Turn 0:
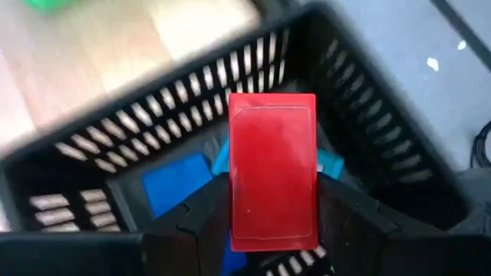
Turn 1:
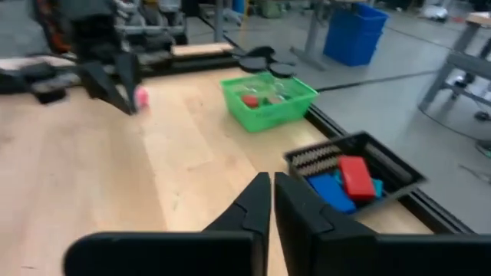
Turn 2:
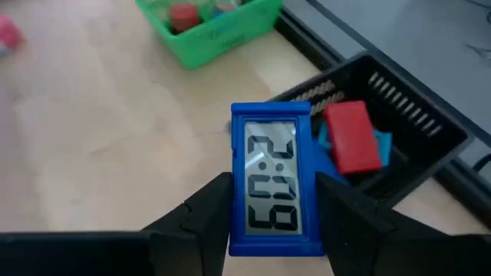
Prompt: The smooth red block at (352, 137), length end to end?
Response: Around 6.3 cm, longest side.

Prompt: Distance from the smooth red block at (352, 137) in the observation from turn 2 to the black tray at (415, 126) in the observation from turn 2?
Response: Somewhere around 6.0 cm.

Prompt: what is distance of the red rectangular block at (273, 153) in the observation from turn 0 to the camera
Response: 9.3 cm from the camera.

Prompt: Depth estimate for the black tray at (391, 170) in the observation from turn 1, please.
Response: The black tray at (391, 170) in the observation from turn 1 sits about 35.1 cm away.

